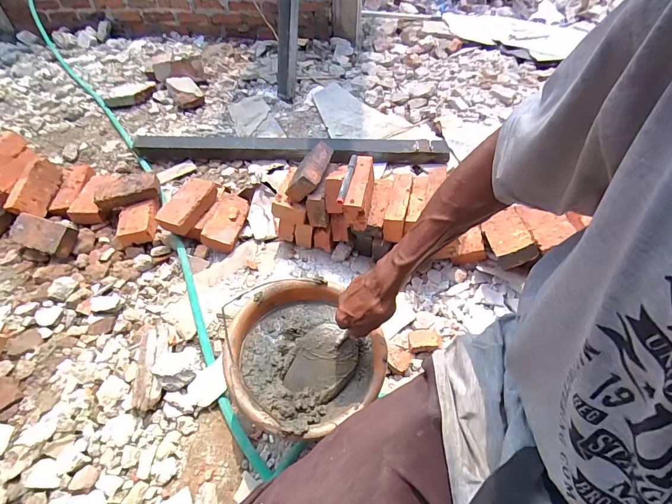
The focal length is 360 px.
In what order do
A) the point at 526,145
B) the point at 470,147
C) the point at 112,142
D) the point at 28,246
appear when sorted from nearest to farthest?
the point at 526,145
the point at 28,246
the point at 470,147
the point at 112,142

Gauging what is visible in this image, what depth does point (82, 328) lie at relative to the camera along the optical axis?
2.609ft

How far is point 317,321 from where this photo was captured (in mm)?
633

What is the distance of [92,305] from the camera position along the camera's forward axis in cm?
80.8

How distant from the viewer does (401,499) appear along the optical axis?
0.338 meters

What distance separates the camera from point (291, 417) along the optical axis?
0.530 meters

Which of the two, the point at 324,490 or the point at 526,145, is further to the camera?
the point at 324,490

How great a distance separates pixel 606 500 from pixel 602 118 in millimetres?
250

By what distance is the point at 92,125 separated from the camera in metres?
1.420

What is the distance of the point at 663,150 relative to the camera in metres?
0.163

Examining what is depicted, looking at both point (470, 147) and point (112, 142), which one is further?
point (112, 142)

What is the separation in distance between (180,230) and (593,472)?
86.1cm

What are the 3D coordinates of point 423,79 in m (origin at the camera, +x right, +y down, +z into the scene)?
(0.377, -0.740, 1.557)

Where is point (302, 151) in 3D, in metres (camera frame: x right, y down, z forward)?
(-0.106, -0.319, 1.147)

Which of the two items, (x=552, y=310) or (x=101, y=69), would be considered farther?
(x=101, y=69)

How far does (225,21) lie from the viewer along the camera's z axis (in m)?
1.926

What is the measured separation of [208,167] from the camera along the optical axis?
3.851 feet

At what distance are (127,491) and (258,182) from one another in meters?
0.715

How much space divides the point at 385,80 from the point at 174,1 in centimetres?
127.9

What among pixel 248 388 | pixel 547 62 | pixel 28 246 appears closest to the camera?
pixel 248 388

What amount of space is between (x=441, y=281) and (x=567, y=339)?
621 mm

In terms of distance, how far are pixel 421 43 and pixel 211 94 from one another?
120.3 cm

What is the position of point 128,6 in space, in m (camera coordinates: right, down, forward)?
(-1.149, -1.357, 2.003)
